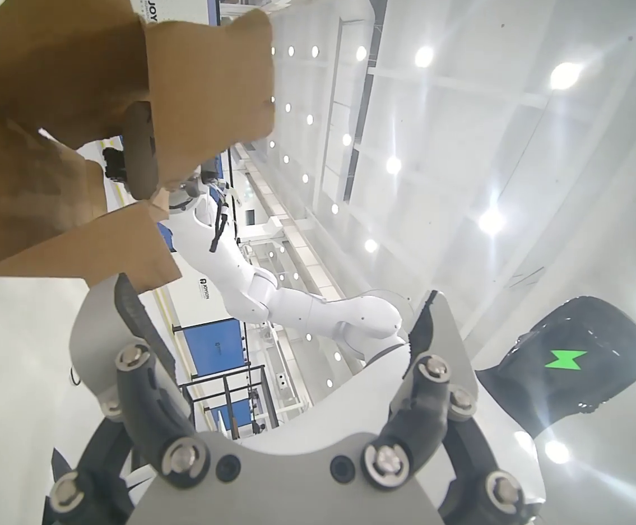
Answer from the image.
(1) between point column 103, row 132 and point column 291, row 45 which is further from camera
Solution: The farther one is point column 291, row 45.
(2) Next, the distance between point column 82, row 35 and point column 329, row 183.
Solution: Around 652 cm.
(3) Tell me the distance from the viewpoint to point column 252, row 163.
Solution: It's about 800 cm away.
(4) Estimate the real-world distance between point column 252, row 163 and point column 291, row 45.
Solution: 301 cm
